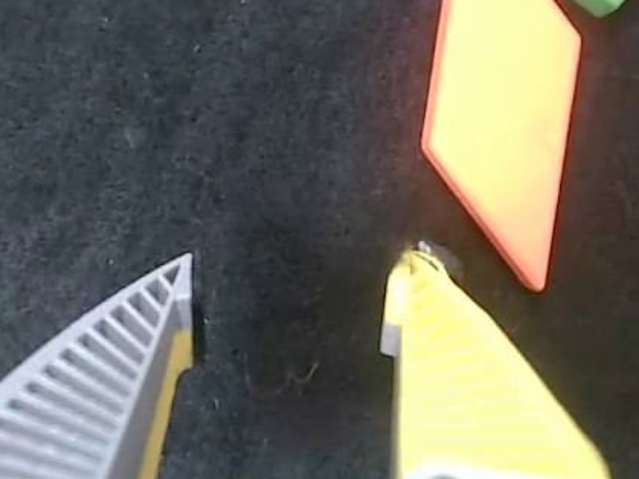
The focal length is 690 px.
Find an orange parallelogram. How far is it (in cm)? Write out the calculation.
Pixel: (507, 51)
Opposite edges: (430, 83), (570, 104)
Size in pixels = √((570 − 430)² + (104 − 83)²) = 142 px
Real size ≈ 2.6 cm
Distance = focal length × real size / size in pixels = 690 × 2.6 / 142 = 12.6 cm
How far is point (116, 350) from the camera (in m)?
0.103
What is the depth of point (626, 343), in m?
0.133
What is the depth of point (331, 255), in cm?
13.7
